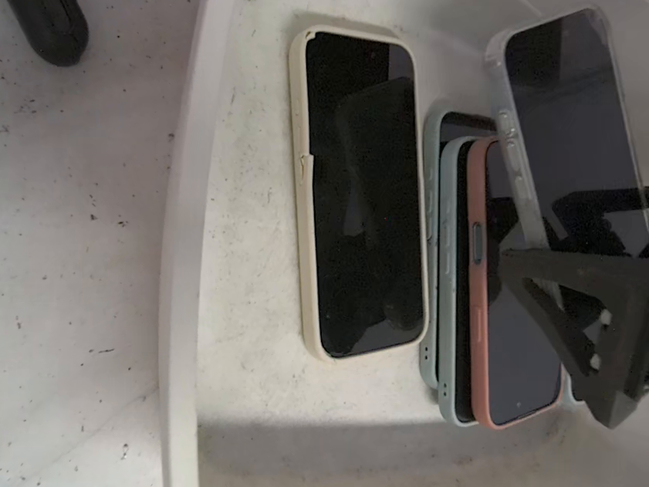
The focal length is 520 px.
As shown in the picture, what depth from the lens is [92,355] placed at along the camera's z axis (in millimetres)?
199

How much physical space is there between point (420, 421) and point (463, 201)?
0.397ft

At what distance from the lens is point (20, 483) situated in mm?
184

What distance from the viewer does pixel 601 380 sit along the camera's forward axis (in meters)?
0.22

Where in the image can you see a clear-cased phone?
(569, 130)

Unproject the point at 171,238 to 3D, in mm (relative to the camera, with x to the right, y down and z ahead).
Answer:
(-43, -1, 142)

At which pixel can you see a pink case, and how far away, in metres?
(518, 362), 0.306 metres

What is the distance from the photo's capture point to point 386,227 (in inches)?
10.82

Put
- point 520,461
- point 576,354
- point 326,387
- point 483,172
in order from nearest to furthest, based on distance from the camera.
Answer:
point 576,354
point 326,387
point 483,172
point 520,461

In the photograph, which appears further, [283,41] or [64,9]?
[283,41]

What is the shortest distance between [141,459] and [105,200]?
0.333 ft

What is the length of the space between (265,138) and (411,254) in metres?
0.10

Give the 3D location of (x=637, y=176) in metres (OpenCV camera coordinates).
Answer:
(0.155, -0.031, 0.271)

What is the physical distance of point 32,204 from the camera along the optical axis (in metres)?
0.19

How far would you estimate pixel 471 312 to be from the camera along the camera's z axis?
29.2cm

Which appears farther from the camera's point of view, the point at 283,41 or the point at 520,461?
the point at 520,461

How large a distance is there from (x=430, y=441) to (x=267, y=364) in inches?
4.83

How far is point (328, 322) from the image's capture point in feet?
0.83

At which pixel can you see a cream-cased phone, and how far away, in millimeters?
(356, 192), 264 millimeters

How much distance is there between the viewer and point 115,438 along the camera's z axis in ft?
0.67
